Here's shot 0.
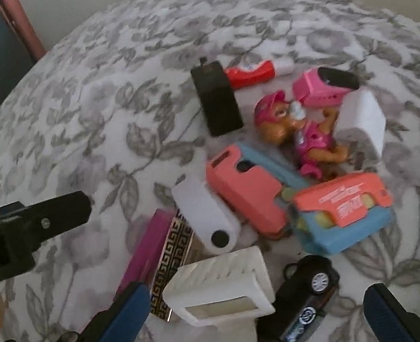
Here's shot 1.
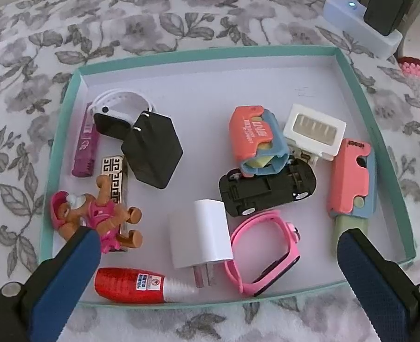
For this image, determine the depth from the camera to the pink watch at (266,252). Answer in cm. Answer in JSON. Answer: {"answer_cm": 21.8}
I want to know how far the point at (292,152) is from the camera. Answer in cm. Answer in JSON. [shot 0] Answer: {"answer_cm": 18.3}
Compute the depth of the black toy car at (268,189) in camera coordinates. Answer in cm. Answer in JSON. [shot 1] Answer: {"answer_cm": 21.5}
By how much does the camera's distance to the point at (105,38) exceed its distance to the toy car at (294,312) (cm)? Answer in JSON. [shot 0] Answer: {"answer_cm": 35.2}
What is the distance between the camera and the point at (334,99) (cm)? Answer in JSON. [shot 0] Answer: {"answer_cm": 18.2}
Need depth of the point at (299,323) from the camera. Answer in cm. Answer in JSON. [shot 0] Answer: {"answer_cm": 11.0}
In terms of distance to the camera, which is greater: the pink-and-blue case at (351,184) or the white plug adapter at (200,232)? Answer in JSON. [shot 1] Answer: {"answer": "pink-and-blue case"}
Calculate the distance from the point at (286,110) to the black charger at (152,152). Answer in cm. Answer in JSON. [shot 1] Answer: {"answer_cm": 14.6}
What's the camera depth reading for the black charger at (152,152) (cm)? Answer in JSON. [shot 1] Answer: {"answer_cm": 20.3}
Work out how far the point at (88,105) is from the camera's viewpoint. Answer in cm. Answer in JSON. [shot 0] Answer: {"answer_cm": 32.5}
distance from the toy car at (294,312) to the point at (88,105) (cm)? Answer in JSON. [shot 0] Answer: {"answer_cm": 34.4}
